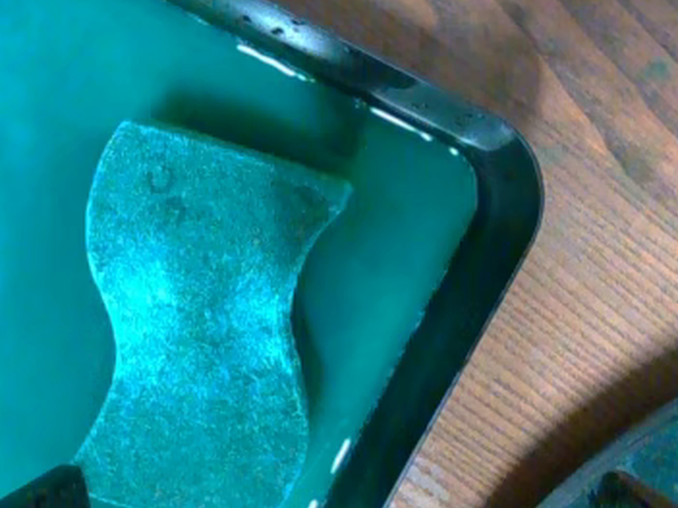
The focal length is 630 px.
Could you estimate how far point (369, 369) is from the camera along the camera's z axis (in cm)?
21.0

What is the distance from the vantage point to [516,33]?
0.660 ft

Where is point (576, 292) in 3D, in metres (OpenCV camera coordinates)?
(0.081, 0.013, 0.213)

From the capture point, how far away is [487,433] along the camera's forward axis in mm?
218

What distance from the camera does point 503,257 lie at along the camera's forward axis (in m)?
0.18

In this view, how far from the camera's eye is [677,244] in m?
0.21

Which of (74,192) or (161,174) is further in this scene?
(74,192)

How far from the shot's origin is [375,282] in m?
0.21

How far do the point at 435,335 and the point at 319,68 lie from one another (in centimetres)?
8.8

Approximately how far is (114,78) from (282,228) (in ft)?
0.24

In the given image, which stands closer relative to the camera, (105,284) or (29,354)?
(105,284)

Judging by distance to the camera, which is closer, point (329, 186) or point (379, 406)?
point (329, 186)

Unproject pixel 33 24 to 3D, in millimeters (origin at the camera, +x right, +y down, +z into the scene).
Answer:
(-91, -69, 190)

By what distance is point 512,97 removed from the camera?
0.668 feet

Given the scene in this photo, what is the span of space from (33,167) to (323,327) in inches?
4.11

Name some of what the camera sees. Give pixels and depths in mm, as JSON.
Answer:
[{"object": "green sponge", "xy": [201, 358], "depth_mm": 182}]

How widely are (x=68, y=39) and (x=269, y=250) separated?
0.295 ft

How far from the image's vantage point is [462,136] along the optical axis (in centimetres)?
18.8
